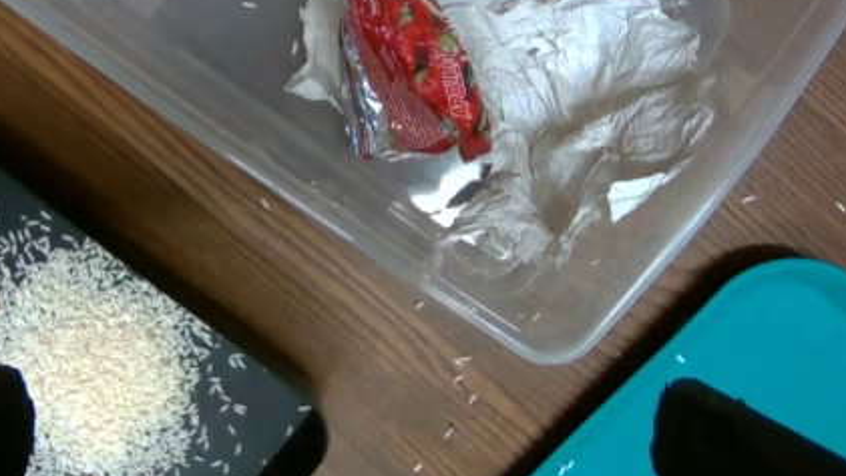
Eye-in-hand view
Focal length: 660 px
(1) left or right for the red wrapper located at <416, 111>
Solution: Right
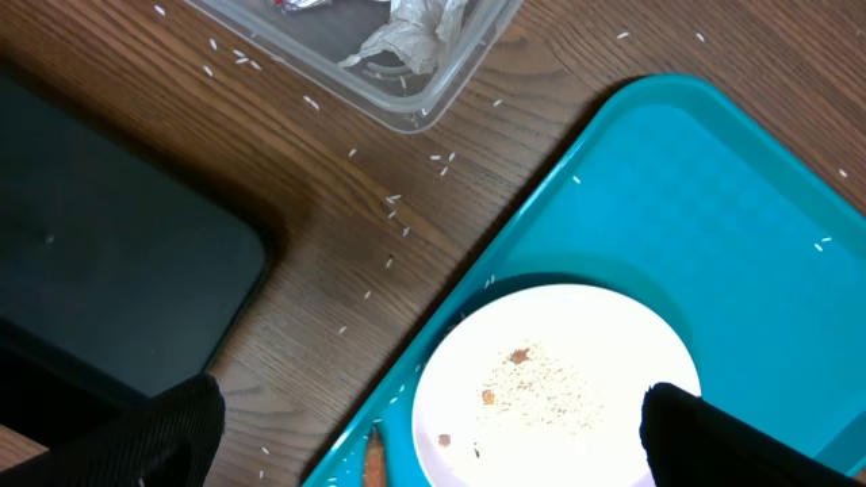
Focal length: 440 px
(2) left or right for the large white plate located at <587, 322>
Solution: Right
